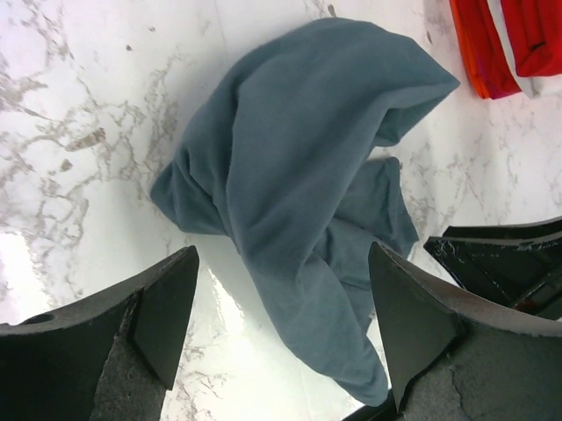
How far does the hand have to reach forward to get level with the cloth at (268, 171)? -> 0.062 m
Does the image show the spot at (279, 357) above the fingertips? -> no
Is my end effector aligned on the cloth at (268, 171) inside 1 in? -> yes
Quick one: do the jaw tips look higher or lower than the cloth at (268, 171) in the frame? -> lower
